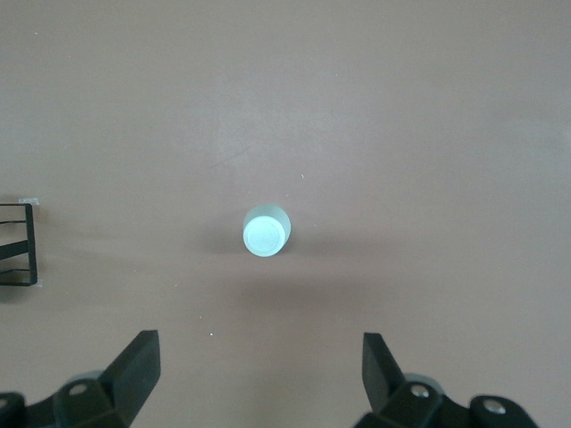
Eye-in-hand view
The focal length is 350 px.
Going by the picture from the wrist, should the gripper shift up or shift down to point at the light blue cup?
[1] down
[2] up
[2] up
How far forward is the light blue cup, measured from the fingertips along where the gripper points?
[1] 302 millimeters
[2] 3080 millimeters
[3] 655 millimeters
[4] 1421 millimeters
[1] 302 millimeters
